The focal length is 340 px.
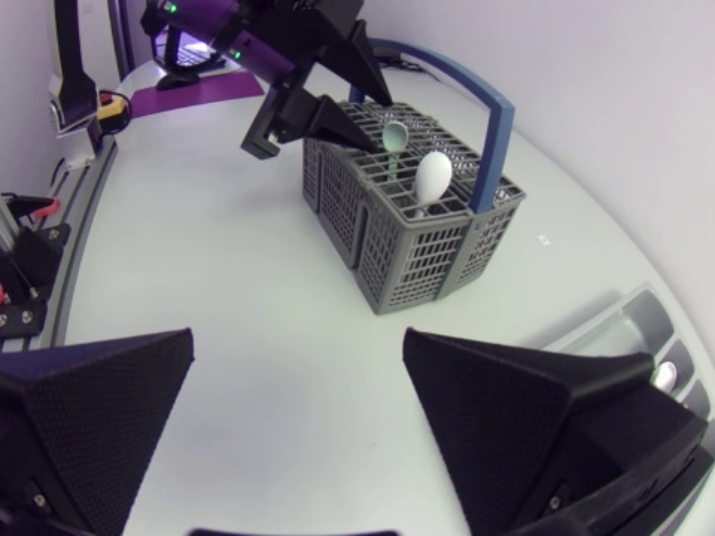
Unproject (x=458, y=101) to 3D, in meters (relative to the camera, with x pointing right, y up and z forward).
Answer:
(0.286, 0.437, 0.809)

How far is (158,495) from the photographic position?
0.590ft

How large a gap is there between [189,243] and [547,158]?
2.397 feet

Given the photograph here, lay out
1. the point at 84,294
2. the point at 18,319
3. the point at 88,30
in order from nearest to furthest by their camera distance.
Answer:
the point at 18,319
the point at 84,294
the point at 88,30

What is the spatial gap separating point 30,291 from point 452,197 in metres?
0.40

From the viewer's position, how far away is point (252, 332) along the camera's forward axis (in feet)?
0.96

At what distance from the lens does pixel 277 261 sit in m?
0.35

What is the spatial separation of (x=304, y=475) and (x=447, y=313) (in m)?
0.21

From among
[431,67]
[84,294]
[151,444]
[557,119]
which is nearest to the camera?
[151,444]

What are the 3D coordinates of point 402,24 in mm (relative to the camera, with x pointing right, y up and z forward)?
(203, 872, 994)

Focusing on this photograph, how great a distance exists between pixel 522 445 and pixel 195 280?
0.33m

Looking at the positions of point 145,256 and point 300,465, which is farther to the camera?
point 145,256

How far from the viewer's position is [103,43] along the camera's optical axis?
173.9 cm

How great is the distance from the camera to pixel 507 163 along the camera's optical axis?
0.60 meters

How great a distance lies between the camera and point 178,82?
710 mm

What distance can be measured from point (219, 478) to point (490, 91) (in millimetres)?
344

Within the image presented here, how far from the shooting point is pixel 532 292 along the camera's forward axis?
373 millimetres

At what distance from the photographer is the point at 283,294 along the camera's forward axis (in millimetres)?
328

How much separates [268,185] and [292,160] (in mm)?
77

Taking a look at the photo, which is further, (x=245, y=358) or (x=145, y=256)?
(x=145, y=256)

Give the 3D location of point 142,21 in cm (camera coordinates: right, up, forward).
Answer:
(-14.4, 17.6, 15.5)

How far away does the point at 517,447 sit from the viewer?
0.06m

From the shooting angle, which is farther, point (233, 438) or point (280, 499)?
point (233, 438)
